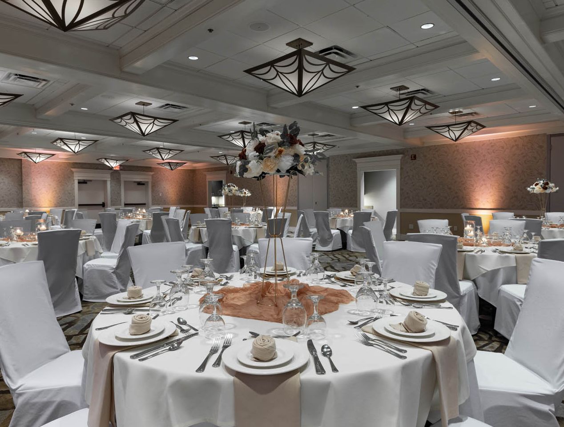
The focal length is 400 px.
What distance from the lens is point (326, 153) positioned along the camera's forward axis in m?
14.2

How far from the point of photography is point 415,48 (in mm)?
5395

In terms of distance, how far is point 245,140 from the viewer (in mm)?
9898

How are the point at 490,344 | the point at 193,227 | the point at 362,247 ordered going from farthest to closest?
the point at 362,247, the point at 193,227, the point at 490,344

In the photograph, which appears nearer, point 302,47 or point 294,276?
point 294,276

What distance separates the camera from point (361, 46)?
5.30m

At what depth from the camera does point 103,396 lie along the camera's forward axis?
137cm

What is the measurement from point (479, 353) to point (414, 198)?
10.8 meters

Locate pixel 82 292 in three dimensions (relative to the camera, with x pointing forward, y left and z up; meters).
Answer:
(4.98, 2.47, -0.98)

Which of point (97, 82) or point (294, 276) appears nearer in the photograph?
point (294, 276)

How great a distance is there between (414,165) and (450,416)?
1162cm

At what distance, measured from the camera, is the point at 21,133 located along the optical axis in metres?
10.5

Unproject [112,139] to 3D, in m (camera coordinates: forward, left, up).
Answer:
(12.05, 5.09, 2.23)

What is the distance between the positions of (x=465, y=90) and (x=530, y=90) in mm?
1336

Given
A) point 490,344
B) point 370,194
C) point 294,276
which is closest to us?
point 294,276

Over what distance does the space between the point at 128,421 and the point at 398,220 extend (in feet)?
40.0

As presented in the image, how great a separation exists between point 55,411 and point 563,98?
8.35m

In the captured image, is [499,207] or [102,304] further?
[499,207]

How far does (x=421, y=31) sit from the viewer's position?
488 cm

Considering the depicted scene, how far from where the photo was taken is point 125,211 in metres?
12.1

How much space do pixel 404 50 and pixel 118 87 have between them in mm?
4138

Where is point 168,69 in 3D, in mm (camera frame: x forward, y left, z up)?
(6117, 1728, 2197)

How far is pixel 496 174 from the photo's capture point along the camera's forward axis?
1075cm
